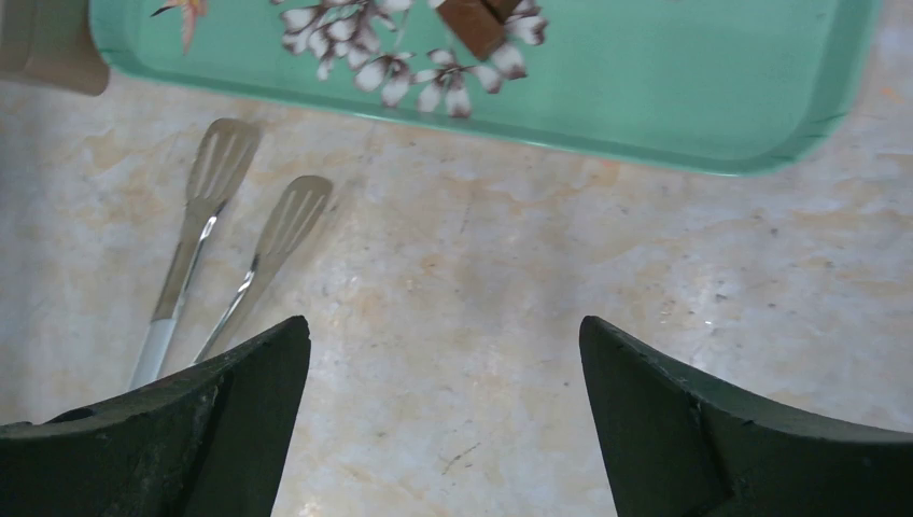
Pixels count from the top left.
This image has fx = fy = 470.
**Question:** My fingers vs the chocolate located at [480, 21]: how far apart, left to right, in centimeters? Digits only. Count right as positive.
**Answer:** 1.7

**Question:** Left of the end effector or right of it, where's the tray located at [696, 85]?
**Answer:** right

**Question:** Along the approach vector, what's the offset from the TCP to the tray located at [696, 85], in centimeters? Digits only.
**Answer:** 14.0

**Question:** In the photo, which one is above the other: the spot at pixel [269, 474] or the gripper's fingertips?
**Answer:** the gripper's fingertips

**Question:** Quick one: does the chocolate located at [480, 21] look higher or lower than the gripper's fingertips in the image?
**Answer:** higher

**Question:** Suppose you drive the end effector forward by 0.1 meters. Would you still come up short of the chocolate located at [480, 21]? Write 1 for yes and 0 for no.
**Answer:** 1

